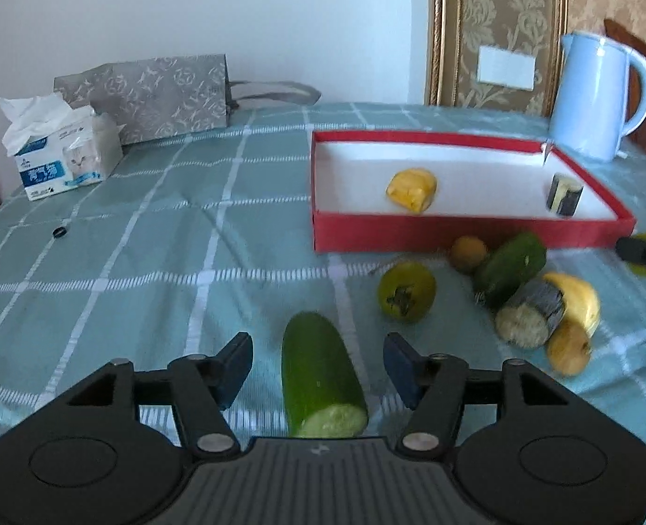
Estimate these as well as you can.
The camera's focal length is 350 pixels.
**Question:** From this vantage point, how far off is the yellow chunk near (412, 189) in m? Answer in JSON.
**Answer:** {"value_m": 0.287}

**Question:** How far does pixel (112, 352) lie from the point of view of this shot in m? Answer in JSON.
**Answer:** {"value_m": 0.179}

**Question:** Tell me the distance between pixel (61, 166) and the yellow chunk near (412, 189). (in m) Answer in JSON.
**Answer:** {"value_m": 0.411}

**Question:** I need the actual distance from pixel (405, 221) to pixel (394, 217), not the on-screen one. (in m) Answer in JSON.
**Answer:** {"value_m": 0.008}

**Question:** How far do you reckon pixel (351, 18) is from pixel (156, 236) in m? Answer in JSON.
**Answer:** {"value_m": 0.691}

